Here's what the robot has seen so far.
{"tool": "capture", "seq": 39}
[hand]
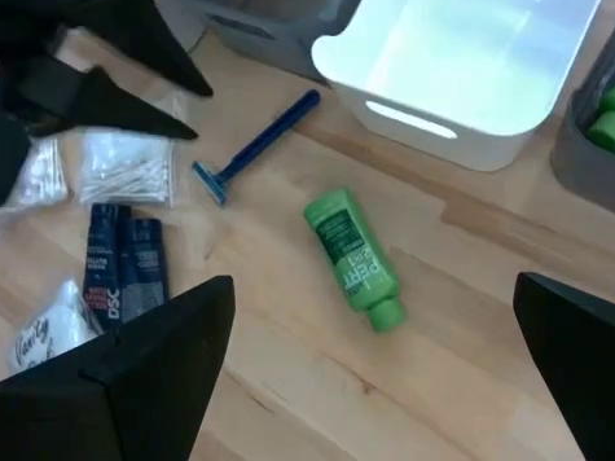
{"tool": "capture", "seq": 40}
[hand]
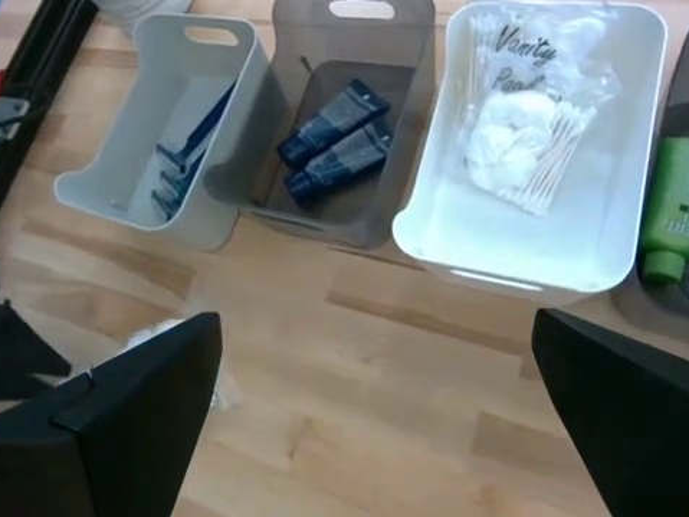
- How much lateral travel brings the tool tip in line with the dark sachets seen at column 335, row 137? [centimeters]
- Left 1.9 centimeters.
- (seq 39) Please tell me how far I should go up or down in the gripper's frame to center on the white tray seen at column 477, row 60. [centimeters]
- Up 6.0 centimeters.
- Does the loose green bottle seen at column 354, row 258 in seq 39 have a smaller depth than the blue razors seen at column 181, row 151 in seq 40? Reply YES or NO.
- YES.
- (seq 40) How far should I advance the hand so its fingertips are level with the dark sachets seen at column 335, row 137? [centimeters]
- 32.0 centimeters.
